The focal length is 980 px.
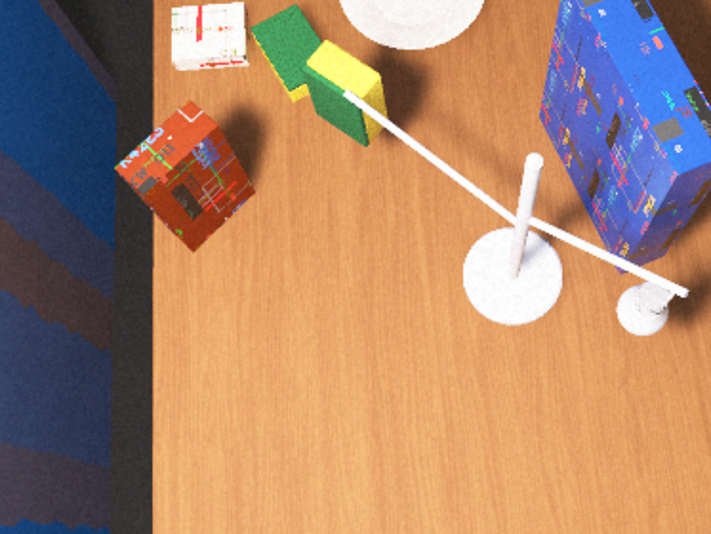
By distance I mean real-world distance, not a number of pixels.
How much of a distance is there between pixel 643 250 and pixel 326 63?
35.4 centimetres

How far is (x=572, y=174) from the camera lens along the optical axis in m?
1.02

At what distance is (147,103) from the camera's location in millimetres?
1848

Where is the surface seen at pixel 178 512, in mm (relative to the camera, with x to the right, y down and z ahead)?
(-170, 235, 983)

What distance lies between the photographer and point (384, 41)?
3.567 feet

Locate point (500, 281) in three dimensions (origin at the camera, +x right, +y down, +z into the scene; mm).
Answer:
(149, 15, 999)

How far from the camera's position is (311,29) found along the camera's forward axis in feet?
3.54

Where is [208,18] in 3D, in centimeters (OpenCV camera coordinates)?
(-16.6, -28.1, 110.4)

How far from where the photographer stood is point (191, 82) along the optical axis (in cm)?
111.3

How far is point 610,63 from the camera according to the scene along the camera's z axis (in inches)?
30.30

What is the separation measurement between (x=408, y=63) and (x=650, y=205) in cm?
38.1

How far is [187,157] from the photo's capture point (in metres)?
0.90

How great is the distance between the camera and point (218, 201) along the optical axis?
1.01 m

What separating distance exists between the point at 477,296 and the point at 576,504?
0.730 ft

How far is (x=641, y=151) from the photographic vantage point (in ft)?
2.58
